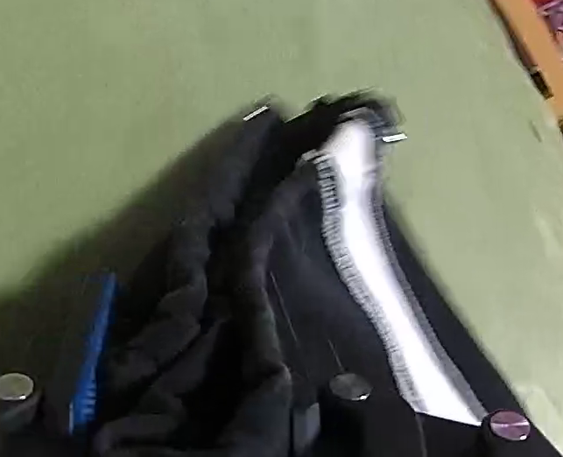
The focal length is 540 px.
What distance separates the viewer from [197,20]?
0.248 m

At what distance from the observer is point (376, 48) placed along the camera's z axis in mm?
427

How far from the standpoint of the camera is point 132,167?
0.606 feet

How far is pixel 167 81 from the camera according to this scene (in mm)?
214

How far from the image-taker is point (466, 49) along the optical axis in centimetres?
71.4

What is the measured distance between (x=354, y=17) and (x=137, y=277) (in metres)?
0.329

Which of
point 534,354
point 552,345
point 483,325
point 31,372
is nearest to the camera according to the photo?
point 31,372

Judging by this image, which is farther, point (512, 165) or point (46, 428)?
point (512, 165)

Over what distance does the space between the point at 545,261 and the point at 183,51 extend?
590 mm

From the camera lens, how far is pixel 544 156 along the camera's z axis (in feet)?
2.889

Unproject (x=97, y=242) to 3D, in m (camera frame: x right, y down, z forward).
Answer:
(-0.057, 0.005, 0.162)

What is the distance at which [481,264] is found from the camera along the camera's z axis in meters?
0.439

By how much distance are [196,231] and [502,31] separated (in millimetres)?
991

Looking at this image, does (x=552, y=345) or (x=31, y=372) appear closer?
(x=31, y=372)

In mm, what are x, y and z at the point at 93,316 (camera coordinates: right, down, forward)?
(-39, 20, 109)

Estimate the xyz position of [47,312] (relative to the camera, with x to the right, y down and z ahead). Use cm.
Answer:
(-6.5, 2.5, 14.1)

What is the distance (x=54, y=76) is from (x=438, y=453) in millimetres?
162

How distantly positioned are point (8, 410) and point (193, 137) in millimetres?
155

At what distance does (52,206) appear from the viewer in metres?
0.154

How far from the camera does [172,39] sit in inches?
8.94

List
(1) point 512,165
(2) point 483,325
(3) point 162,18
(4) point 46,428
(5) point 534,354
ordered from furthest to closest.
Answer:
1. (1) point 512,165
2. (5) point 534,354
3. (2) point 483,325
4. (3) point 162,18
5. (4) point 46,428

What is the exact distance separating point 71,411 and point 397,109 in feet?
1.216
